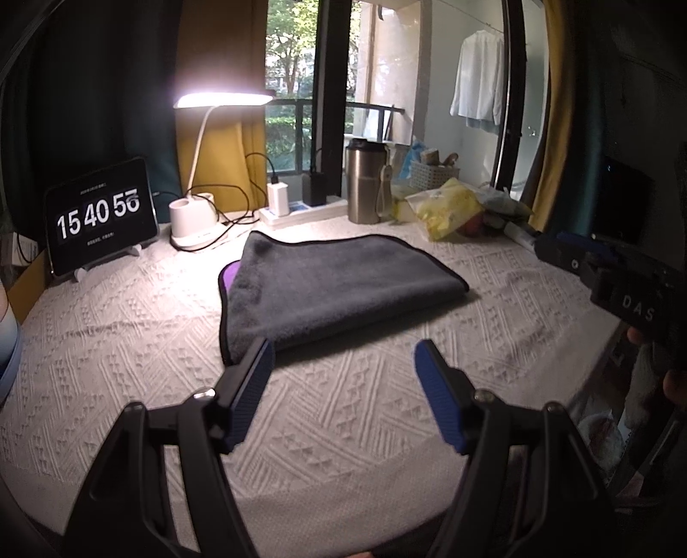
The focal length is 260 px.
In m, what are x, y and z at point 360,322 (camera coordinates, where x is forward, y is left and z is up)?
(0.264, -0.019, -0.046)

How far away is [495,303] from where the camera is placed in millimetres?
312

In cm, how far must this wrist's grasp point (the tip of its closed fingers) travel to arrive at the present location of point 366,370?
11.3

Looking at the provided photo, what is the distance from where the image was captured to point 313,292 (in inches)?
12.06

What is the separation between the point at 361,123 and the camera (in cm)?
237.8

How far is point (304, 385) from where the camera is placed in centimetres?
21.2

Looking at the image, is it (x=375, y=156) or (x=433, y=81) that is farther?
(x=433, y=81)

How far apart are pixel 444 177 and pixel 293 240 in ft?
1.278

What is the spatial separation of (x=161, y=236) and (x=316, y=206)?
12.98 inches

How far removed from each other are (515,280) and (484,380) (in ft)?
0.733

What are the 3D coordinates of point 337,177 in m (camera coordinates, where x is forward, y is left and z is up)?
(0.680, 0.011, 0.273)

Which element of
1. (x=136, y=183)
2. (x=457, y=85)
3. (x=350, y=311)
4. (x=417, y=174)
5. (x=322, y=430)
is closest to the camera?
(x=322, y=430)

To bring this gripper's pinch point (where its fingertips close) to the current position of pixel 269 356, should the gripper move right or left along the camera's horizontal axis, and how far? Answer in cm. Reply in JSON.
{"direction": "left", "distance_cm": 3.2}

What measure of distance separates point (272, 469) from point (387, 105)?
284.7 cm

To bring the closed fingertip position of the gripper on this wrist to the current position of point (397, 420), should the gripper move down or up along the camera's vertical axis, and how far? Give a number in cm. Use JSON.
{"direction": "down", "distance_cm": 8.0}

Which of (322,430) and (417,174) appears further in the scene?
(417,174)

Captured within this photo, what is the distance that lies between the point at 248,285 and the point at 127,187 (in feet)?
1.195

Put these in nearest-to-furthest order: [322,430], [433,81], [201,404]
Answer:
[201,404] < [322,430] < [433,81]

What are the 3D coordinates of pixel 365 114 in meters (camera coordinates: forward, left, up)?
(2.256, -0.240, 1.624)

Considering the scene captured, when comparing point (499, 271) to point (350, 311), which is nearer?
point (350, 311)

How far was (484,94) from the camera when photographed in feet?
4.205

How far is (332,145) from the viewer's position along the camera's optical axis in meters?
0.627

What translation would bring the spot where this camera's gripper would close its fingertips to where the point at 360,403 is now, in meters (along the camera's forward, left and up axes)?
(0.069, -0.016, -0.069)

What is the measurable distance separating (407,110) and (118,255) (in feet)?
8.071

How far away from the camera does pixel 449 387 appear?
81 millimetres

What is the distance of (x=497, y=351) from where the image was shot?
241 millimetres

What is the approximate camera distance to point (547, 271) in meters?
0.383
